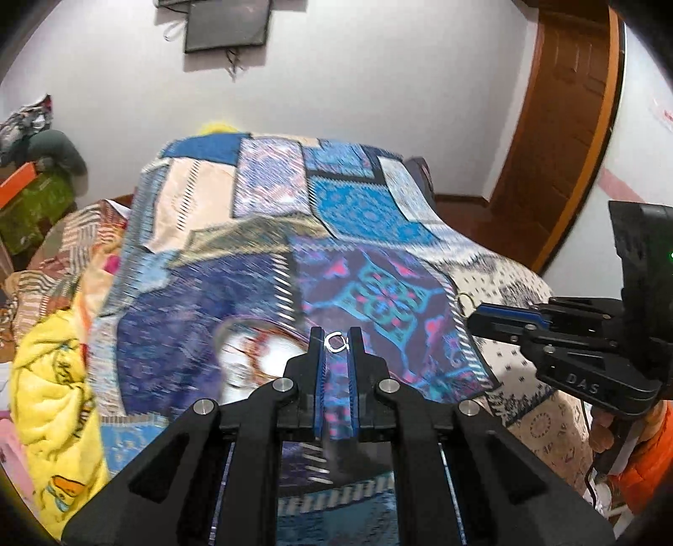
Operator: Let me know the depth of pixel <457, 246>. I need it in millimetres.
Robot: 467
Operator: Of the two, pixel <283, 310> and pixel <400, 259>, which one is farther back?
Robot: pixel <400, 259>
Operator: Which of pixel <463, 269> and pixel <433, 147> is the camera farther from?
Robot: pixel <433, 147>
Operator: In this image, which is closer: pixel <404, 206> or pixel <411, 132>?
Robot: pixel <404, 206>
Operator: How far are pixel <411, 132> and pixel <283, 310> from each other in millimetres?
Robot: 1566
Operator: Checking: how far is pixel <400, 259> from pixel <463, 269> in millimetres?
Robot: 106
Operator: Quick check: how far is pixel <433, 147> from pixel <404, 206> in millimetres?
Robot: 1218
